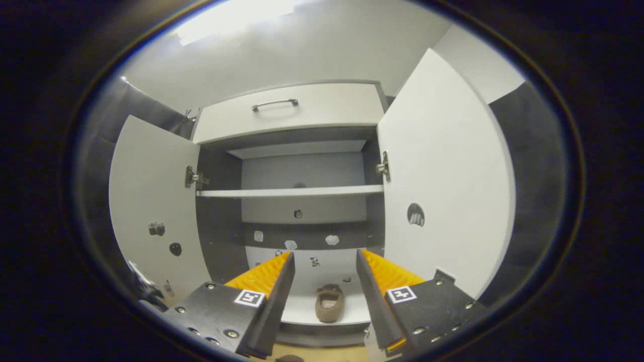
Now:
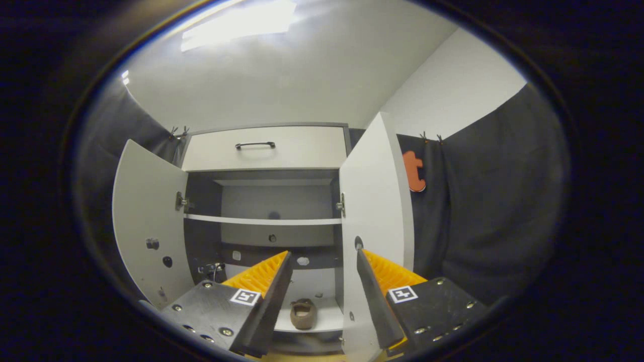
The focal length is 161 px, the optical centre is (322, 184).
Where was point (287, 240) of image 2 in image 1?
[314, 216]
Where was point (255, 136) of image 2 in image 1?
[274, 97]
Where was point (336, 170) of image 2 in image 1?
[373, 126]
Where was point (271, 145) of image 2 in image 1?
[294, 102]
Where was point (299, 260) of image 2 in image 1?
[327, 239]
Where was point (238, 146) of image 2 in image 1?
[255, 107]
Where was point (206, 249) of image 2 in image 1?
[223, 230]
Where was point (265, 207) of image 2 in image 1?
[290, 178]
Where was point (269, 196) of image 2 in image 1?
[294, 168]
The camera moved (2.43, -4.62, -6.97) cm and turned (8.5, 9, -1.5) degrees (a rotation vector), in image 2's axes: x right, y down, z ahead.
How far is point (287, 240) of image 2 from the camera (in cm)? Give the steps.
Match in image 1: (314, 216)
Lens distortion: too large to triangulate
Depth by eye ≈ 62.9 cm
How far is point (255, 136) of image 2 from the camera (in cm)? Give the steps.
Match in image 1: (274, 97)
Lens distortion: too large to triangulate
Depth by eye ≈ 41.9 cm
